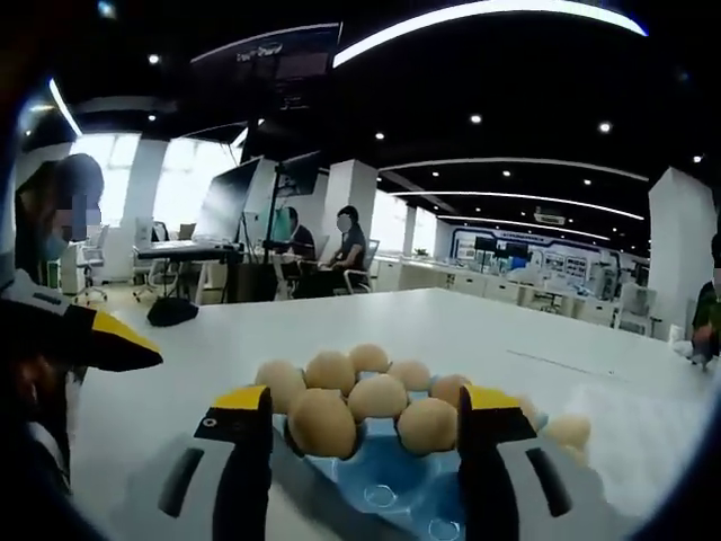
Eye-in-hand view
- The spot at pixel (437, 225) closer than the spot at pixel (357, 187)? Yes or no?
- No.
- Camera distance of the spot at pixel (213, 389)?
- 0.18 meters.
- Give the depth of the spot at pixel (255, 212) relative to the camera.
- 4.30 meters.
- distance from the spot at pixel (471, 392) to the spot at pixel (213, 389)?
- 0.22 meters.
